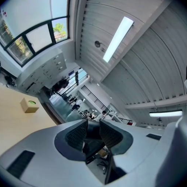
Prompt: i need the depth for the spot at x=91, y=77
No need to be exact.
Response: It's about 2.8 m away.

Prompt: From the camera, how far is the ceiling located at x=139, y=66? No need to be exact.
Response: Its depth is about 1.1 m.

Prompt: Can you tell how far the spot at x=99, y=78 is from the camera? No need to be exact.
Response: It's 2.7 m away.

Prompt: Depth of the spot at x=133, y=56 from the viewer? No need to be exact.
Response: Around 1.0 m.

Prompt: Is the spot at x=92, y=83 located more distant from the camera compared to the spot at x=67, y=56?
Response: Yes.

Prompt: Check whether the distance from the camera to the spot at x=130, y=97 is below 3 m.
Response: Yes.

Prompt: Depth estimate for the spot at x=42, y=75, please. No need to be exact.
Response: It's 1.4 m away.

